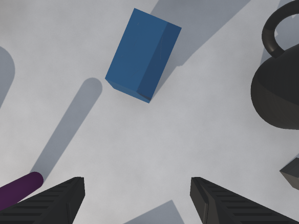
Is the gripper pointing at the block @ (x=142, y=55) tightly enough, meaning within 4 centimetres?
no
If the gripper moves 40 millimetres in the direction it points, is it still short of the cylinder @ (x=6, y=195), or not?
no
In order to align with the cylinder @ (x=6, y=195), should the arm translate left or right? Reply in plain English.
Aligning the TCP with the cylinder @ (x=6, y=195) requires a shift to the left.
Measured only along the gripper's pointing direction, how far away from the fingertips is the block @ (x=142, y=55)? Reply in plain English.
Ignoring sideways offset, the block @ (x=142, y=55) is ahead of the fingertips along the gripper's axis by 5.1 centimetres.
